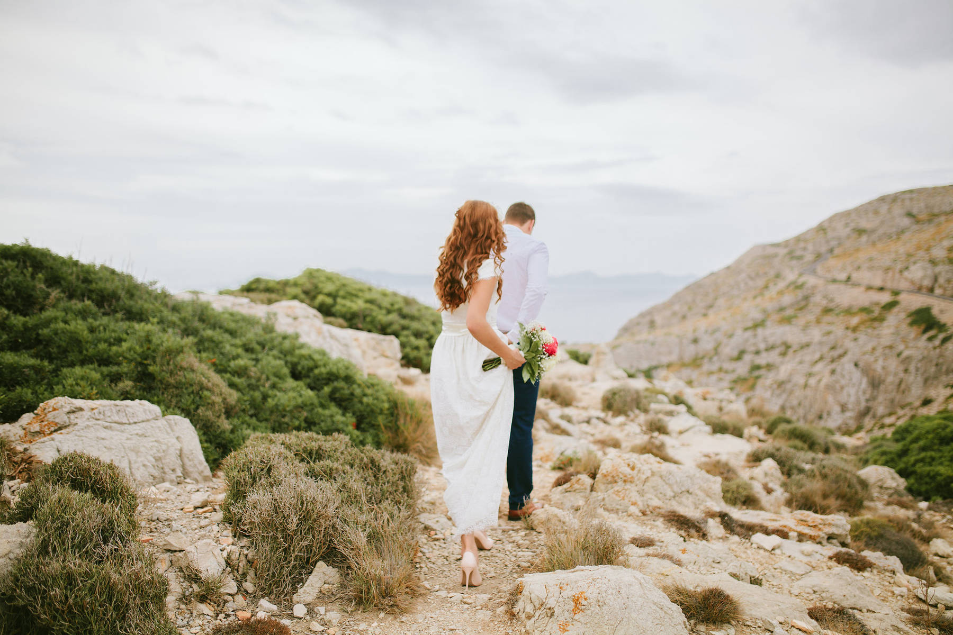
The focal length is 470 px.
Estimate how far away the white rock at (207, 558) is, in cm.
328.7
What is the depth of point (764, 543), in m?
4.926
